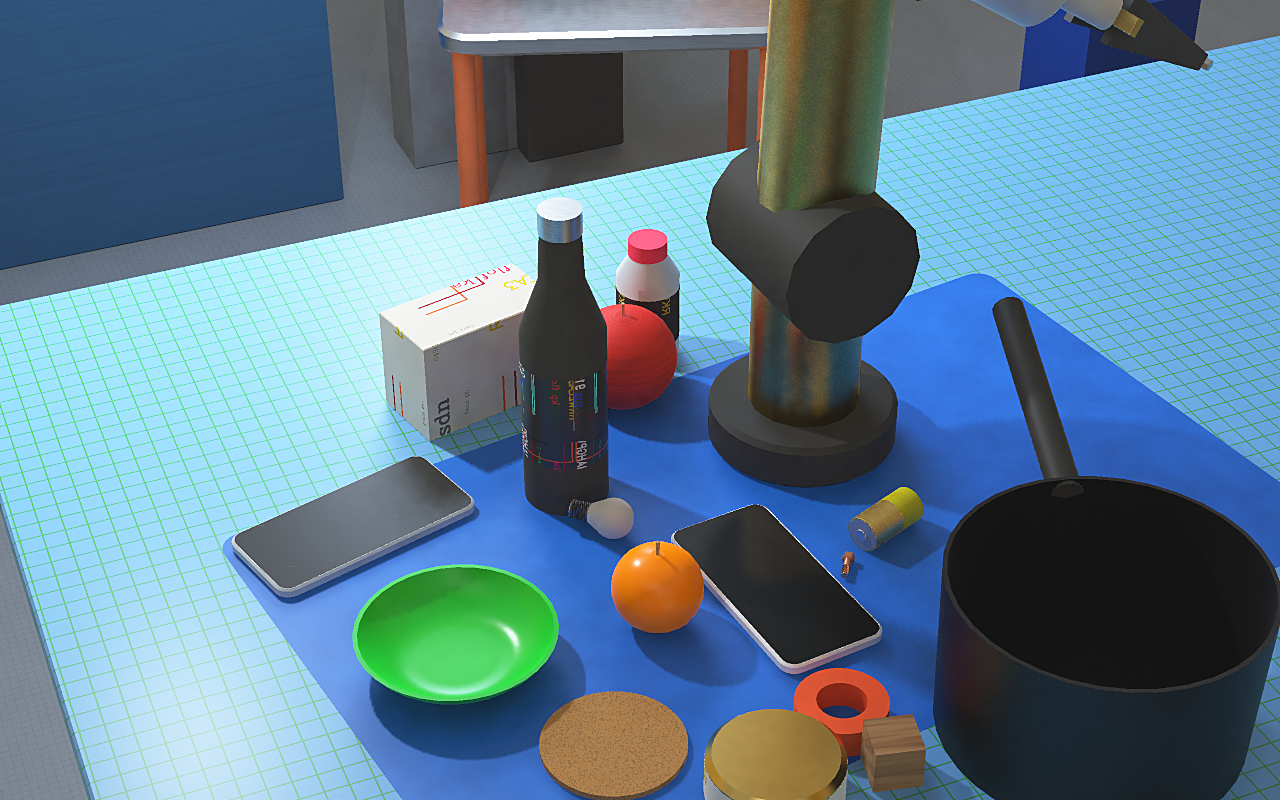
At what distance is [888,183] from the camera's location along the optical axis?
193.3 centimetres

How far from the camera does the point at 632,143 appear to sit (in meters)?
3.42

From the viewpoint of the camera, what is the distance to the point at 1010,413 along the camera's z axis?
165.2 centimetres

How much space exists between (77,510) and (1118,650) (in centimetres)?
72.1

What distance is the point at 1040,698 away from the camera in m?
1.26

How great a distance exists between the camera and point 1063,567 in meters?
1.44

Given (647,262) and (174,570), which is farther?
(647,262)

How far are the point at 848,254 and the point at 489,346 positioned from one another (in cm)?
28.9

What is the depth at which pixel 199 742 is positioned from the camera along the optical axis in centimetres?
136.9

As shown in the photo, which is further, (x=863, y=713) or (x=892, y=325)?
(x=892, y=325)

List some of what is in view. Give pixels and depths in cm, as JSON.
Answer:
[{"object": "phone", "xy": [777, 589], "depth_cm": 147.4}, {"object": "bulb", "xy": [605, 516], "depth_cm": 151.4}]

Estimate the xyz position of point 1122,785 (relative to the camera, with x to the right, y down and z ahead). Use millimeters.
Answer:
(279, 223, 1282)

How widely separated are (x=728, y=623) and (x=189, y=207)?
1909 millimetres

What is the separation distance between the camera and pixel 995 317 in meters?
1.51

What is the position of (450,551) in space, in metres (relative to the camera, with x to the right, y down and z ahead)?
(-0.130, 0.104, 1.520)

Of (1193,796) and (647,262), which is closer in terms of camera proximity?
(1193,796)

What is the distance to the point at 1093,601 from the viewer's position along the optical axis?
4.758 ft

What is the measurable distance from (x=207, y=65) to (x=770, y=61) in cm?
178.3
